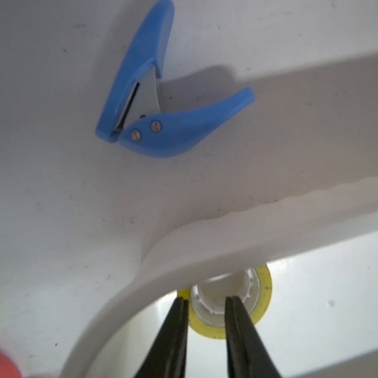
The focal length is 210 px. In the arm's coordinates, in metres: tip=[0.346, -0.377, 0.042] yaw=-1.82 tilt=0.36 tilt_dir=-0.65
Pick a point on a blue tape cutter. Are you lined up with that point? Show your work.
Blue tape cutter: at (171, 131)
Going straight down, the gripper lands at: (202, 272)
Offset right in the image: about -0.014 m
Offset up in the image: about 0.073 m
Image right, in the arm's axes = (cos(yaw), sin(yaw)) = (cos(-1.82), sin(-1.82)) = (-0.247, -0.969)
Image up, in the arm's axes = (-sin(yaw), cos(yaw)) = (0.969, -0.247)
Move = offset right * image right + offset up * image up = -0.014 * (-0.247, -0.969) + 0.073 * (0.969, -0.247) = (0.074, -0.004) m
Goal = tip + move = (0.346, -0.377) + (0.074, -0.004) = (0.420, -0.381) m
Length of the move = sqrt(0.074^2 + (-0.004)^2) = 0.074 m
Lined up (within 0.02 m)? 0.074 >= 0.02, so no
